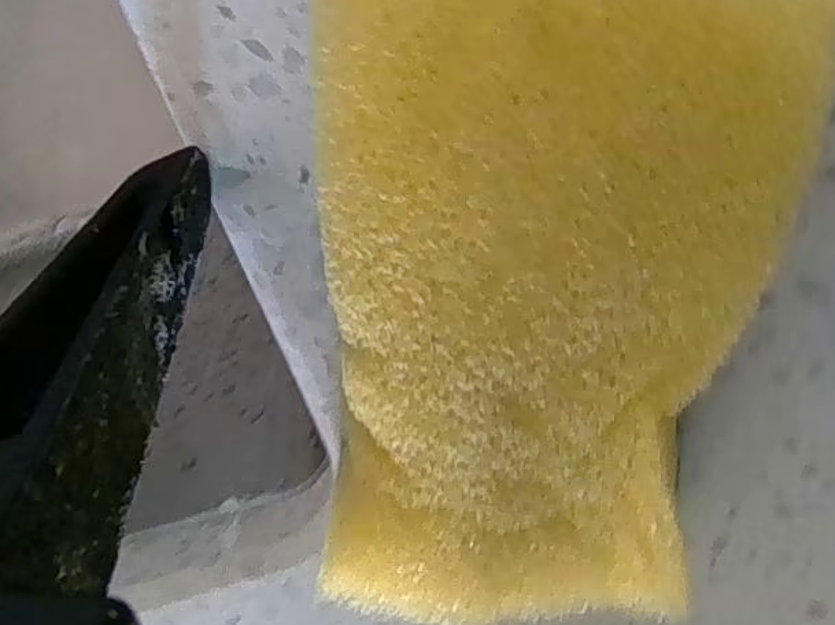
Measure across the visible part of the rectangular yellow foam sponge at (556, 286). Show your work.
Physical size ≈ 6.0 cm
Opposite edges: (327, 272), (758, 299)
Size in the image = √((758 - 327)² + (299 - 272)²) = 432 px
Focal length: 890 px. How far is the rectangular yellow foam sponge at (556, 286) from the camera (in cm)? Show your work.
Depth = focal length · physical size / size in the image = 890 · 6.0 / 432 = 12.4 cm
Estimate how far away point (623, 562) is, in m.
0.131
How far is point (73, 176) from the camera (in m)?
0.332
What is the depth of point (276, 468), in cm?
15.8
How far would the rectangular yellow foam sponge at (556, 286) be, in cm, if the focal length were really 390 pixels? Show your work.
Depth = focal length · physical size / size in the image = 390 · 6.0 / 432 = 5.4 cm
